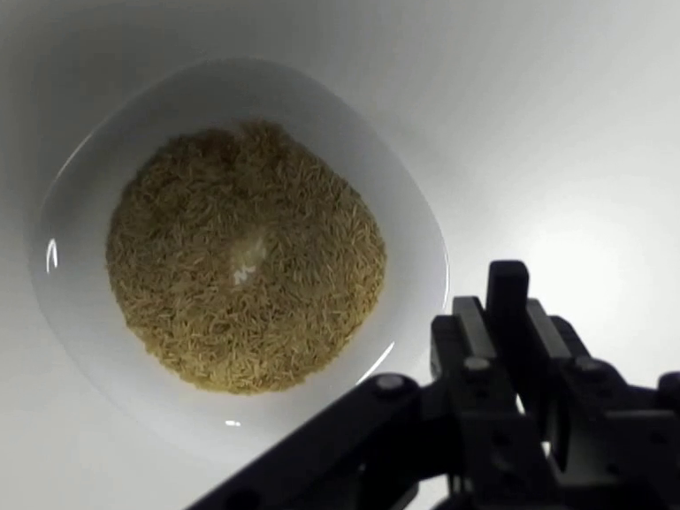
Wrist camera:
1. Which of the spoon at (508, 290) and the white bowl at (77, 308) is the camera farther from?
white bowl
